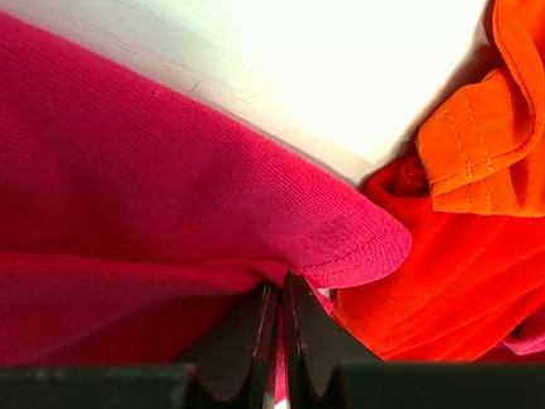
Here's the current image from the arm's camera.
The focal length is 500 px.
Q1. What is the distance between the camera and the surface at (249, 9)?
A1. Close to 9.1 centimeters.

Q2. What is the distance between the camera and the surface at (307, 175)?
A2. Close to 12.1 centimeters.

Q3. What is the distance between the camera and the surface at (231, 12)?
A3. Close to 8.9 centimeters.

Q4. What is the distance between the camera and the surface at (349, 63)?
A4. Close to 12.0 centimeters.

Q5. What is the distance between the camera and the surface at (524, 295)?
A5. Close to 23.2 centimeters.

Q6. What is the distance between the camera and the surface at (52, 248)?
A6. Close to 9.5 centimeters.

